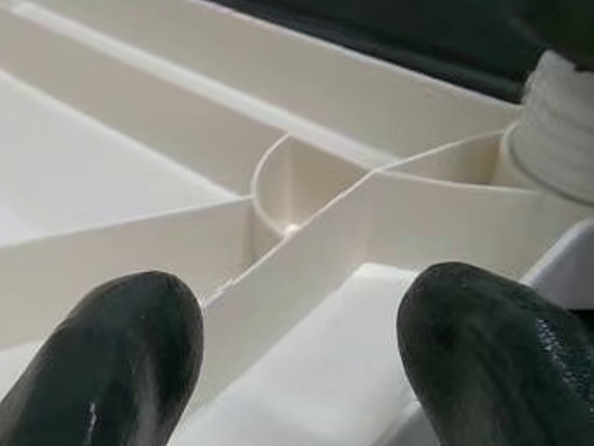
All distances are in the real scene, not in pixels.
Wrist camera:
pixel 550,436 to pixel 458,52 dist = 29 centimetres.
real distance pixel 40,422 to pixel 548,136 = 15 centimetres.
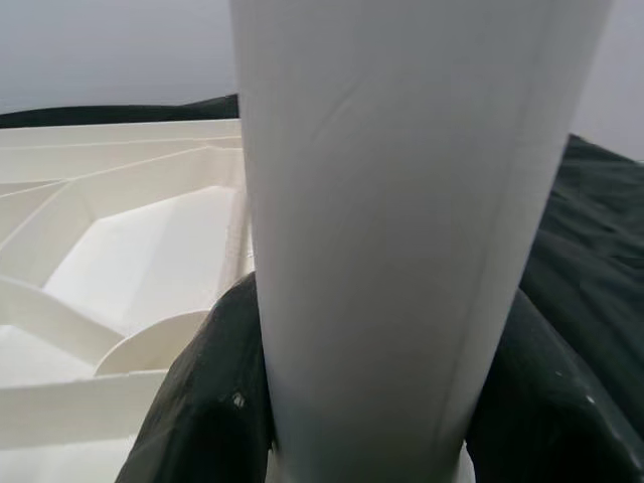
pixel 247,325 to pixel 622,214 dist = 30 centimetres.
real distance pixel 567,249 to pixel 217,320 = 23 centimetres.
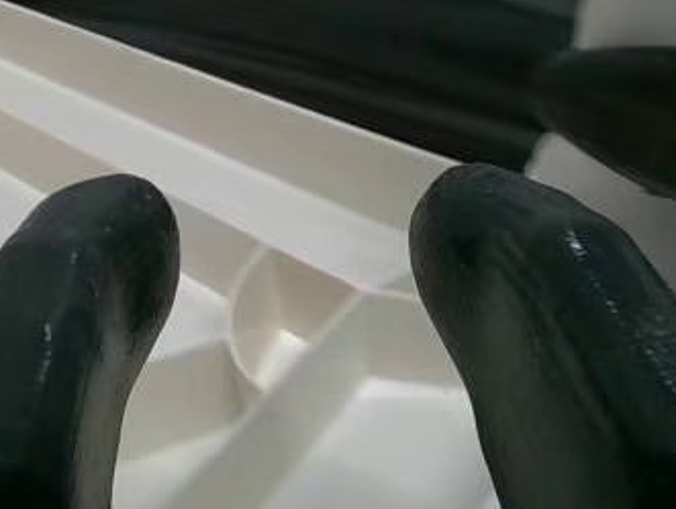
pixel 658,174 to pixel 195,86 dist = 17 centimetres.
real distance pixel 99,234 to pixel 186,164 = 21 centimetres.
